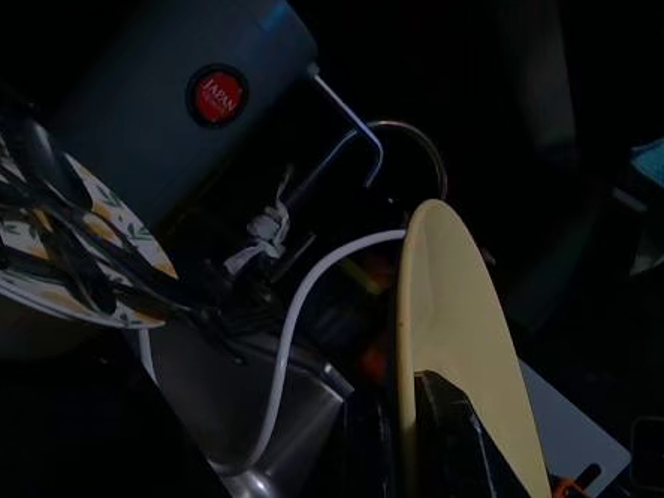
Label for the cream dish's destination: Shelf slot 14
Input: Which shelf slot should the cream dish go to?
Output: slot 14
Input: Find the depth of point (168, 129). Give it in m.
Output: 0.429 metres
Input: From this vantage point, how far off is point (183, 75), in m?
Output: 0.421 metres
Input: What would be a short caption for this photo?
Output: Gripper at a cream dish in a dim, cluttered space
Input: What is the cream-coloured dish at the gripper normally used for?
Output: holding or serving food
Input: Tell me the depth offset from point (495, 459) to point (266, 489). Give it in m.
Output: 0.689 metres
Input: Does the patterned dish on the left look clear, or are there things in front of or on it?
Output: It has dark, slender items across it.
Input: Say whether the plate at (455, 314) sits closer to the lens than point (60, 172) does.
Output: yes
